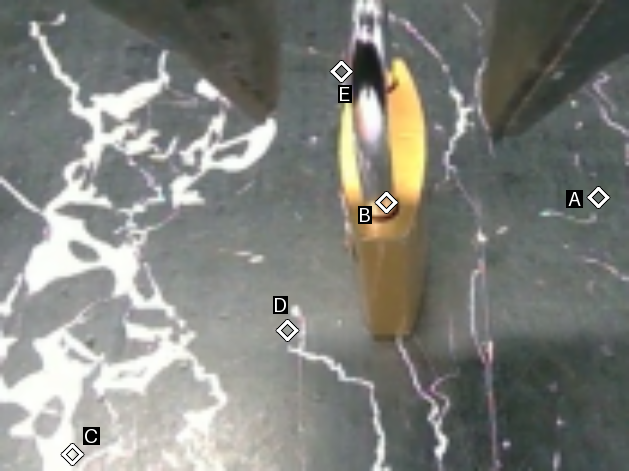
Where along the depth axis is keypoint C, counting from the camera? 18.2 cm
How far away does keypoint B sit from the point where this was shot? 16.1 cm
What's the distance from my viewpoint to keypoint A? 20.5 cm
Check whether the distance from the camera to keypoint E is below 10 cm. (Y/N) N
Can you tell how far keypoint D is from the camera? 19.3 cm
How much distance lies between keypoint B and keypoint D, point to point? 4.7 cm
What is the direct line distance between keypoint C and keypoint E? 12.2 cm
